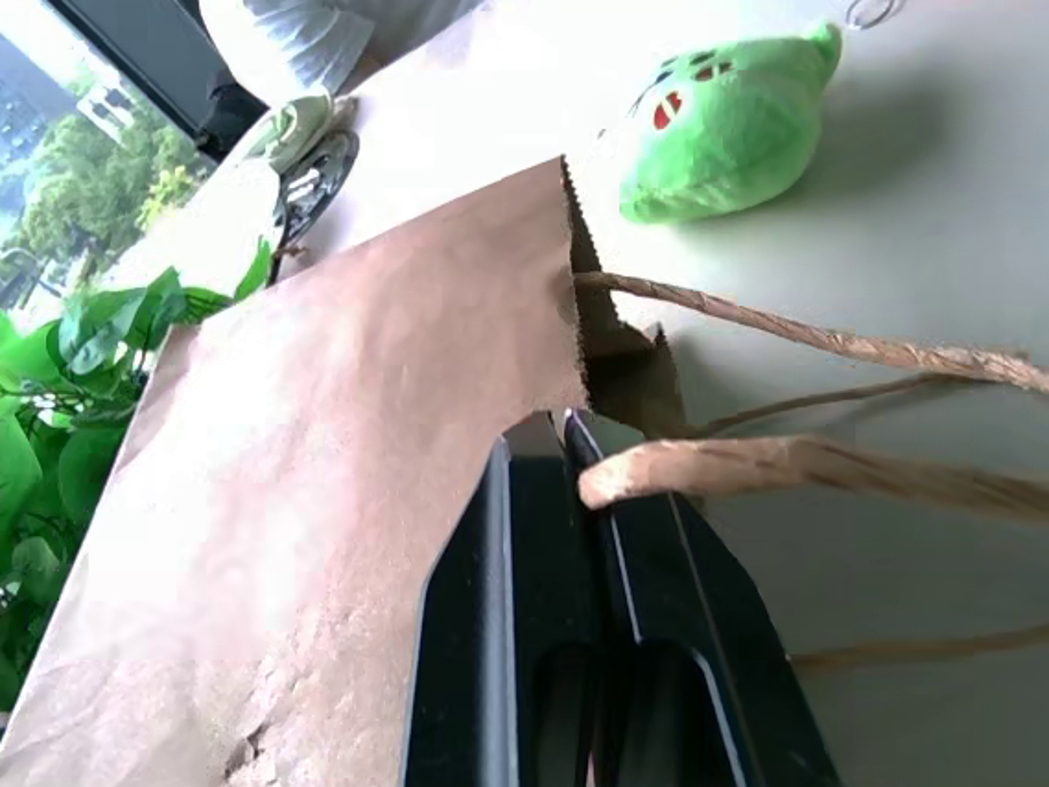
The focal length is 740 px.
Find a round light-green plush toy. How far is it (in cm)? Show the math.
Pixel: (725, 131)
Endpoints: (715, 49), (748, 207)
Size in pixels = sqrt((748 - 715)**2 + (207 - 49)**2) = 161 px
True size ~ 5.5 cm
Distance = focal length * true size / size in pixels = 740 * 5.5 / 161 = 25.3 cm
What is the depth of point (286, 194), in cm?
58.7
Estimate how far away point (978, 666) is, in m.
0.148
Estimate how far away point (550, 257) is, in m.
0.166
